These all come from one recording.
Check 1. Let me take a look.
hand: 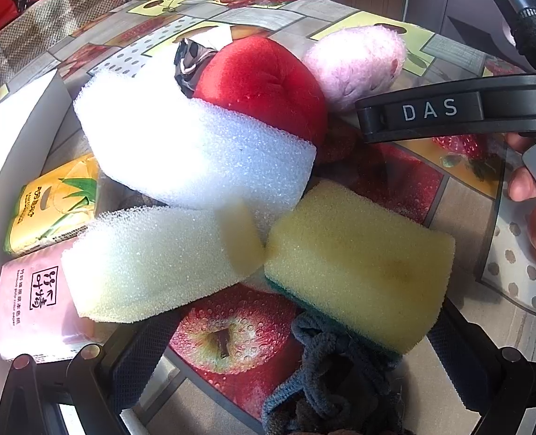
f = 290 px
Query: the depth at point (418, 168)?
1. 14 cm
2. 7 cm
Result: 1.
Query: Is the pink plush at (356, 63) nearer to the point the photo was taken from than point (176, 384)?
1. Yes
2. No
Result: 2.
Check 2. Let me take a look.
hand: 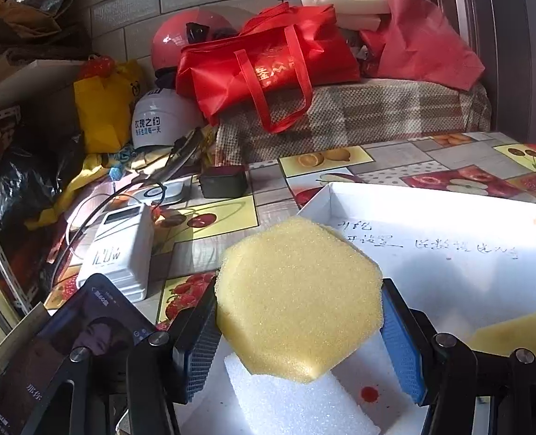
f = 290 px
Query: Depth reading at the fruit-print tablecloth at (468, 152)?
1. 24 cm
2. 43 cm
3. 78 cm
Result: 2.
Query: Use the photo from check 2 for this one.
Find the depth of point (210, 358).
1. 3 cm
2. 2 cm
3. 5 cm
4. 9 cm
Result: 4.
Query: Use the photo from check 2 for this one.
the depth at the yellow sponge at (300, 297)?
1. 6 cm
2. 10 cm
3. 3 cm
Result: 2.
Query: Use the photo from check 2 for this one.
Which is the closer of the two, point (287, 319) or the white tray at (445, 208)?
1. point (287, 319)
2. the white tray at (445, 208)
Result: 1.
